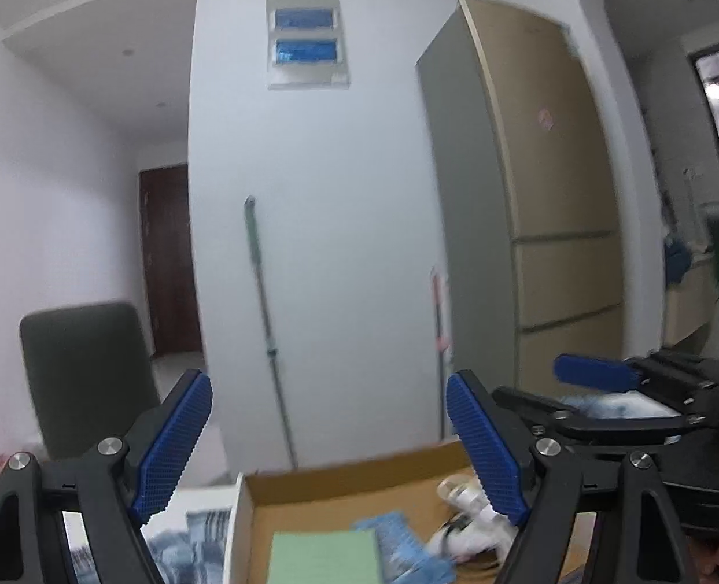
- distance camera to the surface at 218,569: 0.19 m
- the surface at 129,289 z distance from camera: 3.09 m
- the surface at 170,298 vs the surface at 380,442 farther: The surface at 170,298
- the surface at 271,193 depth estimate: 1.24 m
